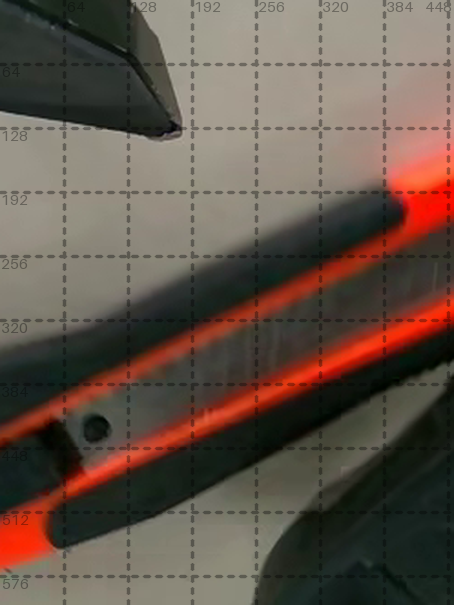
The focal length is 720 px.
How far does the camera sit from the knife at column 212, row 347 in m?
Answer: 0.116 meters
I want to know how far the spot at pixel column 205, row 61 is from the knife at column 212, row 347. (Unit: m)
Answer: 0.046 meters
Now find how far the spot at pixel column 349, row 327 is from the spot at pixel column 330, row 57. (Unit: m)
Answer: 0.043 meters
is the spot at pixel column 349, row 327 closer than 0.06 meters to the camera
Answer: No
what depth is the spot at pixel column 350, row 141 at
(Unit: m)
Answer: 0.120 meters
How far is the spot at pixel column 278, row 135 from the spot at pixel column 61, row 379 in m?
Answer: 0.053 meters
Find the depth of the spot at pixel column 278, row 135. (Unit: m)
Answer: 0.119 meters
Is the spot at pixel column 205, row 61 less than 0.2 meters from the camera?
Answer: Yes
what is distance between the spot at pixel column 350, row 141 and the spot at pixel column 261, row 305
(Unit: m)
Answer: 0.031 meters
